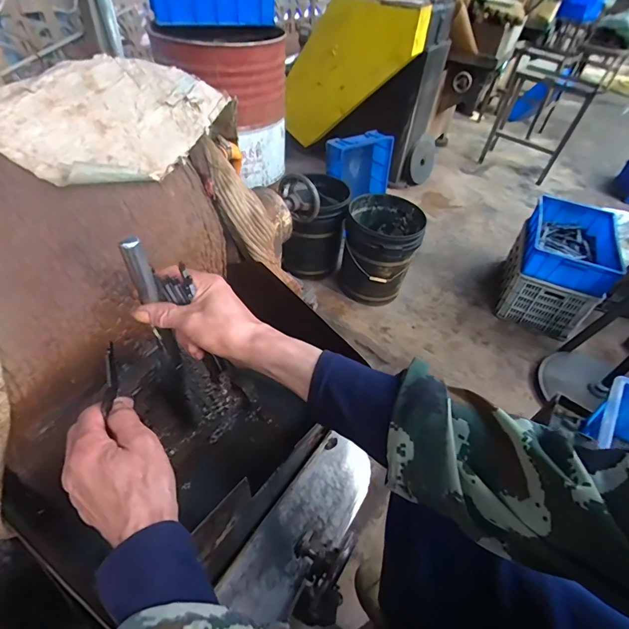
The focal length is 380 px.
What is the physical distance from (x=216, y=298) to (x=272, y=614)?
0.444 metres

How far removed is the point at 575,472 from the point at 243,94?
181.0 centimetres

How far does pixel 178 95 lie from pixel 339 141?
1.709m

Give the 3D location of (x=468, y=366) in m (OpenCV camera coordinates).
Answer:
(0.700, 0.236, 1.740)

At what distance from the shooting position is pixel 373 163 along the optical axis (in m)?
2.368

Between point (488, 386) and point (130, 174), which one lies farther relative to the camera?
point (488, 386)

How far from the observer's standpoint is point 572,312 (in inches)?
69.37

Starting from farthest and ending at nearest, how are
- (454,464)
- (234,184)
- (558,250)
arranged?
(558,250)
(234,184)
(454,464)

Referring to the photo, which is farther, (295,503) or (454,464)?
(295,503)

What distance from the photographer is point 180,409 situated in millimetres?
531

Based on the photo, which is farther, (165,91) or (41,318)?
(165,91)

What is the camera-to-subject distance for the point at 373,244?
1.679 meters

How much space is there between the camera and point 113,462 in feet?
0.965

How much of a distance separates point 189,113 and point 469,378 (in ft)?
5.009

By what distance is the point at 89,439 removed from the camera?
0.991ft

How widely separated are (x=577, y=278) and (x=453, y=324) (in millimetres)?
552

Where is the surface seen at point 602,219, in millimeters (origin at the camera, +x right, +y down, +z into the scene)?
(1415, -469, 1882)

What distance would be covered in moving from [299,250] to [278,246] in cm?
113.1

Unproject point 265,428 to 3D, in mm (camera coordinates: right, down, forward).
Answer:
(-81, 188, 632)

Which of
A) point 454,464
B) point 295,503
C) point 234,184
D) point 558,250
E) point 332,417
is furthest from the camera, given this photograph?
point 558,250

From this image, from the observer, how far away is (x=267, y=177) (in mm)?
2025

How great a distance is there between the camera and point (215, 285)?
1.264 feet

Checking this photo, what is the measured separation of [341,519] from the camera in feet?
2.058
